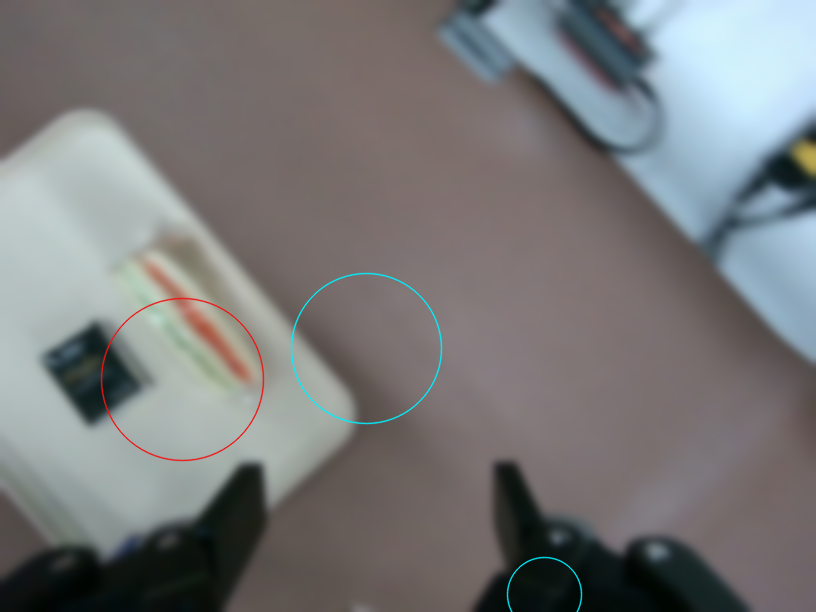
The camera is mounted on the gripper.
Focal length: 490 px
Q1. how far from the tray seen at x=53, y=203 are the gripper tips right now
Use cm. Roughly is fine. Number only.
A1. 44

